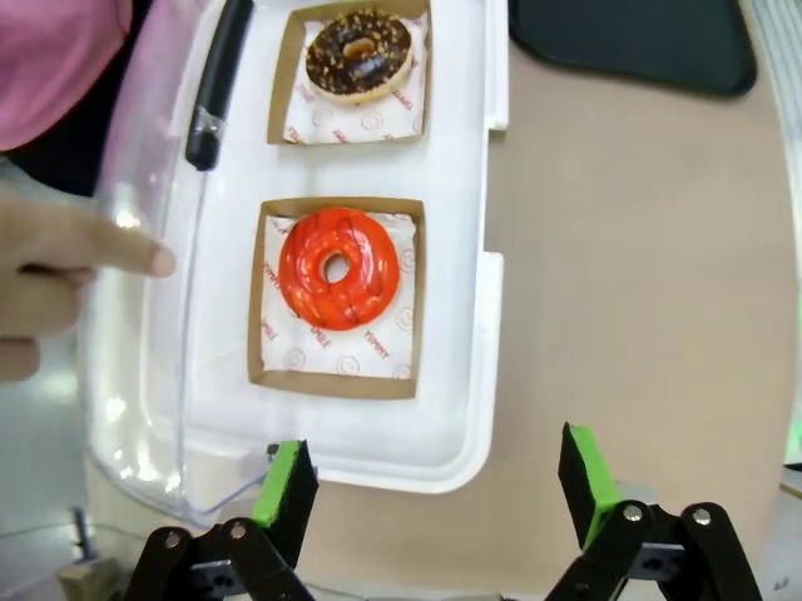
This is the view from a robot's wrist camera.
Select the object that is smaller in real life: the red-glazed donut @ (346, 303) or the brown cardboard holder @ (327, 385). the red-glazed donut
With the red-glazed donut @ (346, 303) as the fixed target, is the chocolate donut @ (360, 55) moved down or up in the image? down
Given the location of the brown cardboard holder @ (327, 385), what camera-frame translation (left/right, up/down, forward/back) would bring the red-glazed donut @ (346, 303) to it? 1.9 cm left, 6.2 cm down, 2.6 cm forward
